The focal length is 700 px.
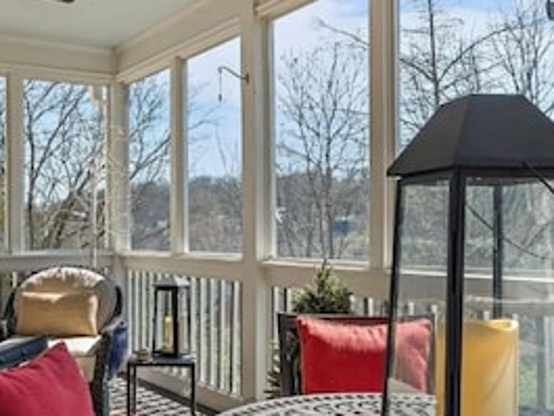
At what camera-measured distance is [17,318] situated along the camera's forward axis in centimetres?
450

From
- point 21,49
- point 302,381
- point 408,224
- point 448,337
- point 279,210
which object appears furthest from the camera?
point 21,49

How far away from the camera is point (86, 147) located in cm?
601

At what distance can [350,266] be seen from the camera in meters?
3.90

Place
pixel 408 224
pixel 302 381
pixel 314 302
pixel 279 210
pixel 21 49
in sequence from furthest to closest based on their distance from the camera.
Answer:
1. pixel 21 49
2. pixel 279 210
3. pixel 314 302
4. pixel 302 381
5. pixel 408 224

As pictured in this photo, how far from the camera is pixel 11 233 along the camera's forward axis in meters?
5.53

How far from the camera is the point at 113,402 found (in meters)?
4.89

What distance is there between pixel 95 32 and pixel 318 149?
2.48 metres

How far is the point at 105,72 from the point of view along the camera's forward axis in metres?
6.10

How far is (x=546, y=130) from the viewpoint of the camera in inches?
52.8

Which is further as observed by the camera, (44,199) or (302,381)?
(44,199)

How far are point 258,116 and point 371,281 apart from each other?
1.37m

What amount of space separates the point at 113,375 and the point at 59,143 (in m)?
2.52

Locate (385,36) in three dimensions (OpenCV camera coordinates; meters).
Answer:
(0.52, -0.85, 3.77)

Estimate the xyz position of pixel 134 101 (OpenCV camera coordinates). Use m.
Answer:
(-1.25, -0.93, 6.06)

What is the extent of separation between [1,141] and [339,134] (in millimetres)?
3067

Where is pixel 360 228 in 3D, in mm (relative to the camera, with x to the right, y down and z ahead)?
(427, 120, 3881)

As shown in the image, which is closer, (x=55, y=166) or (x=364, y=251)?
(x=364, y=251)

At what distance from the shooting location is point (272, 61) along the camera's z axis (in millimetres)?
4522

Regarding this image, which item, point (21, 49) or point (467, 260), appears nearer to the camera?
point (467, 260)

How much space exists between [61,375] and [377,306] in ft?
7.43

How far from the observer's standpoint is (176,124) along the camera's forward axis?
212 inches

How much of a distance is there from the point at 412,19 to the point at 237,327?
2184mm
